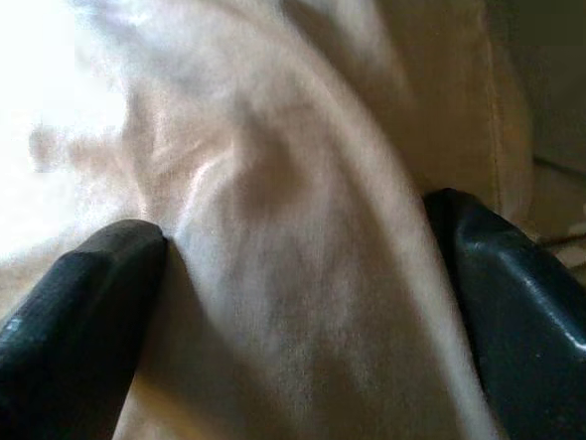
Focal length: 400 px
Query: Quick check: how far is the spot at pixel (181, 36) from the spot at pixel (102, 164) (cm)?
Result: ~4.2 cm
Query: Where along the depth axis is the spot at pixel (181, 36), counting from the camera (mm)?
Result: ~111 mm
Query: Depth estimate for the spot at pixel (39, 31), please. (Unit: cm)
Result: ~13.5 cm
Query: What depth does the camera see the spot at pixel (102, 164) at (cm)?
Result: ~10.9 cm
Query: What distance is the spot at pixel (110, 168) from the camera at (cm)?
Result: ~10.8 cm
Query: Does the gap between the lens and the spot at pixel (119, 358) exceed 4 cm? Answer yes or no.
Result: yes
